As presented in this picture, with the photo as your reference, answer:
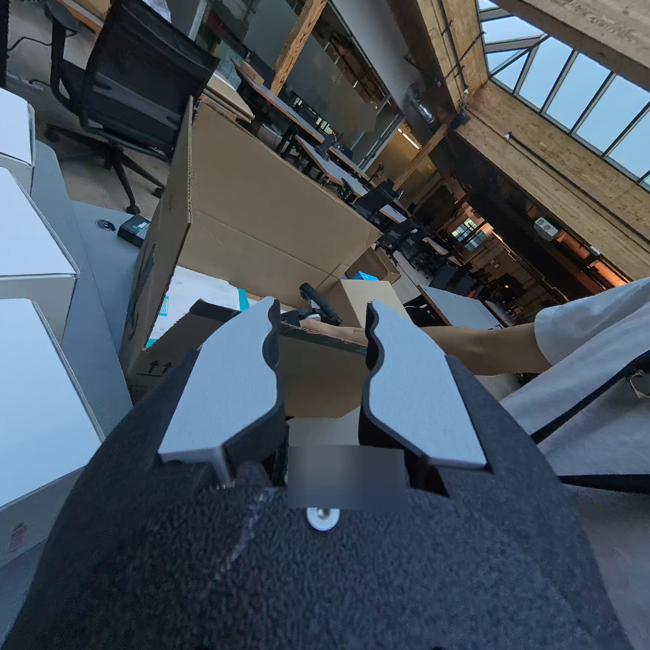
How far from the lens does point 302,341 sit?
0.280 m

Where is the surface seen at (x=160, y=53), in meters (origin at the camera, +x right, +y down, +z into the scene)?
(-0.769, -1.266, 1.274)

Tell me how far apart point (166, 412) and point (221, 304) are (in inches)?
24.66

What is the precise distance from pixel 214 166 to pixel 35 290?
0.423m

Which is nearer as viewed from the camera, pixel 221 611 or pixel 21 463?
pixel 221 611

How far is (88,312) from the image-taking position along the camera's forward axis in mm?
349

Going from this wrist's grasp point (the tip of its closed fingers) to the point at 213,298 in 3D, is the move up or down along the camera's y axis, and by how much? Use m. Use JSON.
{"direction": "up", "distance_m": 0.052}

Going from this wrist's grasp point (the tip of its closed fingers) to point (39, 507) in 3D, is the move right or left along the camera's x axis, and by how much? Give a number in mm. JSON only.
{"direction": "left", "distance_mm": 146}

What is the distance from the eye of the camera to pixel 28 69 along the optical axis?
1971mm

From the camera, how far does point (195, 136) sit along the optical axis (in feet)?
1.464

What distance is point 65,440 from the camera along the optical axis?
13.3 cm

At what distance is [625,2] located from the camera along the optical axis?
2.114m

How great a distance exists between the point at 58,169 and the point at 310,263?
51.7cm

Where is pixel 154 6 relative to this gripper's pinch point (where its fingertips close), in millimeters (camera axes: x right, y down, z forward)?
(-1007, -1870, 1469)

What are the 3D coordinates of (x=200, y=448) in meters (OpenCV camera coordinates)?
(-0.028, 0.028, 0.062)

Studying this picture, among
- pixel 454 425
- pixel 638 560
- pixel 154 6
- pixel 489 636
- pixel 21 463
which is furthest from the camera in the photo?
pixel 154 6

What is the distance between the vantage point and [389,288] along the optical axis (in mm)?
839

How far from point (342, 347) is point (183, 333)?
0.159 metres

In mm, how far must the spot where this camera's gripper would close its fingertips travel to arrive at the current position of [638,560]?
325

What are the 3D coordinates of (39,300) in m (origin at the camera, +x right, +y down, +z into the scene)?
(-0.191, -0.016, 0.183)

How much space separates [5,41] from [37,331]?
8.527ft

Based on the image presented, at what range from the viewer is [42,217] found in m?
0.196

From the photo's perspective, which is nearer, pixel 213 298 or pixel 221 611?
pixel 221 611

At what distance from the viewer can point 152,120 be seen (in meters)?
1.539

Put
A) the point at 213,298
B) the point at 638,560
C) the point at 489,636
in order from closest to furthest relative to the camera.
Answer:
the point at 489,636, the point at 638,560, the point at 213,298

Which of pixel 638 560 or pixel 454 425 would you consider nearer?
pixel 454 425

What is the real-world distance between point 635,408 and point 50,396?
1.526 feet
